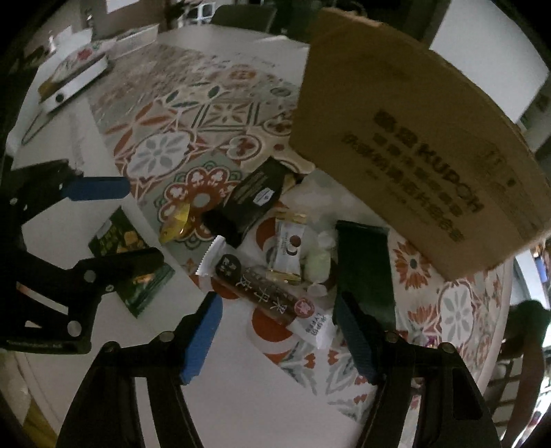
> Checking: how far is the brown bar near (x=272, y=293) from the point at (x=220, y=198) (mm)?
95 millimeters
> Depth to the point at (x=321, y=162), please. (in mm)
195 millimeters
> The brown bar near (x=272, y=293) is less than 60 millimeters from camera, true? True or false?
false
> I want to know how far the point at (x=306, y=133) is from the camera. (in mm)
179 millimeters
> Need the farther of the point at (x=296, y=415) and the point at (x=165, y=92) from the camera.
the point at (x=165, y=92)
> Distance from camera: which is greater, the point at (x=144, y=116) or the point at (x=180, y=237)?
the point at (x=144, y=116)
